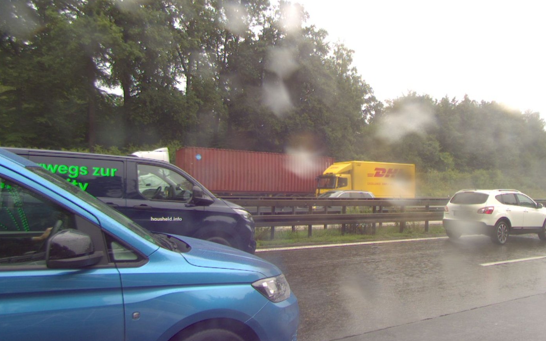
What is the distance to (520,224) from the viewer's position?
11195mm

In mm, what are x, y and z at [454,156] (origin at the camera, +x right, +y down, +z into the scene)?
(35951, -2662, 74658)

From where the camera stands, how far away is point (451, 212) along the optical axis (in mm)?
11326

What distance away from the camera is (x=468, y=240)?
1100 centimetres

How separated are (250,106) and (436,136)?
43819 millimetres

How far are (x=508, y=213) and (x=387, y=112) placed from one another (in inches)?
2699

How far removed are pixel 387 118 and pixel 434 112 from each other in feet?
29.3

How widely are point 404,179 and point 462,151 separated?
55.5m

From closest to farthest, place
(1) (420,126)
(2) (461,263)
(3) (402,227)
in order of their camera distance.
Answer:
(2) (461,263) → (3) (402,227) → (1) (420,126)

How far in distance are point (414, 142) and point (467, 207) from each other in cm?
5822

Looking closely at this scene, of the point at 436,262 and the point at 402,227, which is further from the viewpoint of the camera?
the point at 402,227

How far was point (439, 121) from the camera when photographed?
7465cm

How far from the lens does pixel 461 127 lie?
77.9 meters

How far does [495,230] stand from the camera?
11165mm

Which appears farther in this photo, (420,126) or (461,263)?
(420,126)

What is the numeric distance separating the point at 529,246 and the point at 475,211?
286 cm

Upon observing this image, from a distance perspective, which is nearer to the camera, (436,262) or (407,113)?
(436,262)

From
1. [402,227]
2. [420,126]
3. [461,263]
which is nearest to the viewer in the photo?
[461,263]

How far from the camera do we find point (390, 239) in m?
11.5

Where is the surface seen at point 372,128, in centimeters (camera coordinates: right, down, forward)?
(1740, -709, 6664)

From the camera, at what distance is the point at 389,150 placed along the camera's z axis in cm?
6413

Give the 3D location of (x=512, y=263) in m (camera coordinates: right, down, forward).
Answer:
(7.28, 2.71, 11.22)

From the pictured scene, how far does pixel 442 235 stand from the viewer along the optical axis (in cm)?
1221
